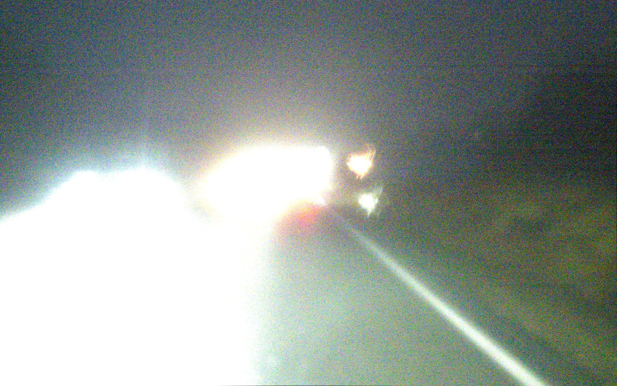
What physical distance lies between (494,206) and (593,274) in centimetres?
1466

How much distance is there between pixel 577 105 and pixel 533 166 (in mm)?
5289

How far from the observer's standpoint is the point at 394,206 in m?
43.6

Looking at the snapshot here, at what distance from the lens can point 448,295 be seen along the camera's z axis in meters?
13.9

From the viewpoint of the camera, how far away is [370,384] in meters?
8.12

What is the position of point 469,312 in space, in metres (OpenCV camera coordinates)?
(1.76, 1.32, 11.90)

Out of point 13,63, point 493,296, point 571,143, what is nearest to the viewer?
point 493,296

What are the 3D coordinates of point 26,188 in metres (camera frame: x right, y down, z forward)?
(-10.70, -0.03, 42.15)

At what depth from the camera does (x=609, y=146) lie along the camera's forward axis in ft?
84.8

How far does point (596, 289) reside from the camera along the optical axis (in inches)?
675

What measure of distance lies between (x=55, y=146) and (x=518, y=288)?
35.3m

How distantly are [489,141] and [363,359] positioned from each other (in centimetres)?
2906

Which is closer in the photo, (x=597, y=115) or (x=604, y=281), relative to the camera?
(x=604, y=281)

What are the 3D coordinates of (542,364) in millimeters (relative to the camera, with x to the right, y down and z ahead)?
(1862, 1375, 8676)

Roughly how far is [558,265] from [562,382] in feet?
42.6

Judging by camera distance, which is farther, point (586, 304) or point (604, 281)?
point (604, 281)

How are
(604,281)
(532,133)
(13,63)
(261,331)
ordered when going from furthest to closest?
(13,63), (532,133), (604,281), (261,331)

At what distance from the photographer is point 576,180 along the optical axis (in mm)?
29660

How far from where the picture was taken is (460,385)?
320 inches

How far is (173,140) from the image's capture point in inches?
2339

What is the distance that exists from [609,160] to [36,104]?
83.1ft

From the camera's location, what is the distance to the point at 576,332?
11494mm

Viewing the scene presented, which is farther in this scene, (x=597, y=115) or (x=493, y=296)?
(x=597, y=115)
